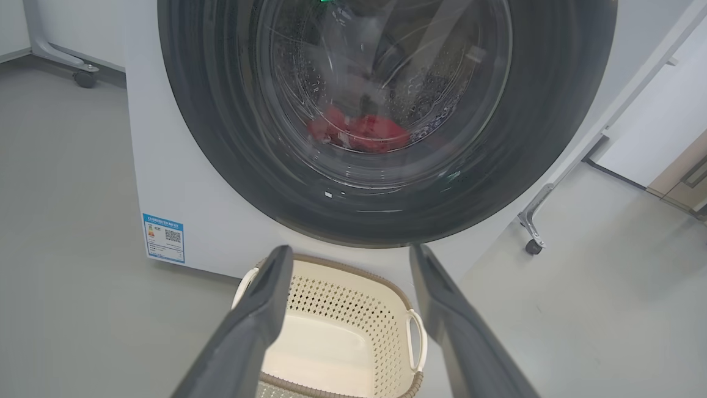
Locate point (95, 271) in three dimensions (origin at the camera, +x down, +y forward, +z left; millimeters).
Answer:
(124, 480, 444)

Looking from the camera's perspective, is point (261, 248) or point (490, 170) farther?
point (261, 248)

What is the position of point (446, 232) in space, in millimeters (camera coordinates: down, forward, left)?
(48, 413, -130)

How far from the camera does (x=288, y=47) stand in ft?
1.213

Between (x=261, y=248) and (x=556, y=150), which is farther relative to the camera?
(x=261, y=248)

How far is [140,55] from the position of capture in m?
0.323

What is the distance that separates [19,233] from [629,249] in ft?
7.668

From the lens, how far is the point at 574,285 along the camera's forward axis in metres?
1.053

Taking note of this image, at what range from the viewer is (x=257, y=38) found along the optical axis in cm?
33.6

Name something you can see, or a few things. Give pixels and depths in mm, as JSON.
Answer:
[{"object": "clothes", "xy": [361, 132], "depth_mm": 467}]

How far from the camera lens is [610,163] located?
2.764m

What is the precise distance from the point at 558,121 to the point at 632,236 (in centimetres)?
202.4

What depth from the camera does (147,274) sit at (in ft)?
1.672

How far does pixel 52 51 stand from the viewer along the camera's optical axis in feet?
2.842

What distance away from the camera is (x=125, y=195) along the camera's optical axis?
63.0cm

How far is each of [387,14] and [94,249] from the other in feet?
2.014

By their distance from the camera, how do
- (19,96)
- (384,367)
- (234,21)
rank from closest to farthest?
(234,21)
(384,367)
(19,96)

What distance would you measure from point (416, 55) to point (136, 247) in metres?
0.586
